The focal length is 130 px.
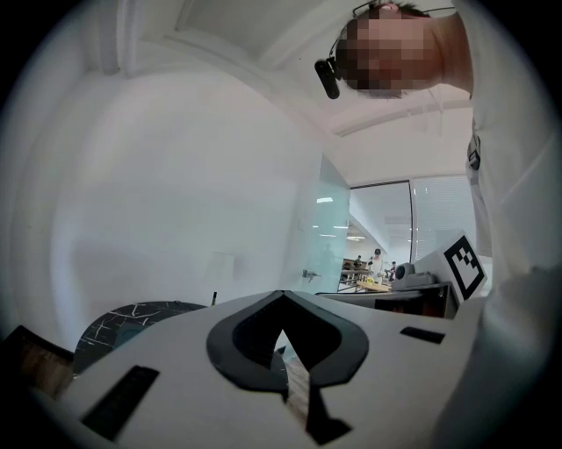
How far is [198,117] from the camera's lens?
2.159ft

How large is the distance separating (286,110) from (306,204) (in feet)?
4.374

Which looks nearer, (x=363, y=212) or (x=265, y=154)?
(x=265, y=154)

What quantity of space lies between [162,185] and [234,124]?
67.6 centimetres

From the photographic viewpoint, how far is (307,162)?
1.302m

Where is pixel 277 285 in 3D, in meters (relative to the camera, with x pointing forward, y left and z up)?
(1.081, 0.028, -0.524)

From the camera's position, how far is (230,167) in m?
0.834

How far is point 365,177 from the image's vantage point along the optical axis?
1.717 meters

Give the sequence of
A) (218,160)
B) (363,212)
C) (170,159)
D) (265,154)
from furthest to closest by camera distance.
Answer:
(363,212), (265,154), (218,160), (170,159)

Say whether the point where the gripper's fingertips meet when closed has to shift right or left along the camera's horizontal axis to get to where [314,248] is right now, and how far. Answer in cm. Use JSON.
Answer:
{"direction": "right", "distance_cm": 33.3}

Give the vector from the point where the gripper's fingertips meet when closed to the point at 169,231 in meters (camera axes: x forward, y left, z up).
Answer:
(0.503, 0.636, 0.018)

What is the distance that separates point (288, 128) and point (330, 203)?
943mm

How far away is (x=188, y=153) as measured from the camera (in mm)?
655

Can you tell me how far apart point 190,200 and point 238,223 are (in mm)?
340

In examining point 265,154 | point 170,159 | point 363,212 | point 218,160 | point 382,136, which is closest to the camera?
point 170,159

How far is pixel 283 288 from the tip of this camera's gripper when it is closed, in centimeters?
112.8

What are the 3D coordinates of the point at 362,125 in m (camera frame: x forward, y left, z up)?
(1.661, -1.320, 1.620)

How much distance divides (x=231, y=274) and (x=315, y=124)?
2350 mm

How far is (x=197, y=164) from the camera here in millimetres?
696

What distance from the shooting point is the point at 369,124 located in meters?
1.584

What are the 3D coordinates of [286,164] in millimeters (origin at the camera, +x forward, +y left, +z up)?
(1140, -50, 551)

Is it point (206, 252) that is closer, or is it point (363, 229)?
point (206, 252)

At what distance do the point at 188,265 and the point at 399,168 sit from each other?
2492mm

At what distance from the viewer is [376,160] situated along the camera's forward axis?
1.610 m

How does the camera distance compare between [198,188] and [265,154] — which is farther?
[265,154]

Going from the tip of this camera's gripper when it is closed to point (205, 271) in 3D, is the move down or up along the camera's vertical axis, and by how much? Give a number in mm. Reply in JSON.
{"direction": "down", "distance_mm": 177}

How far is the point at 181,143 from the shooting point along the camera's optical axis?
2.032ft
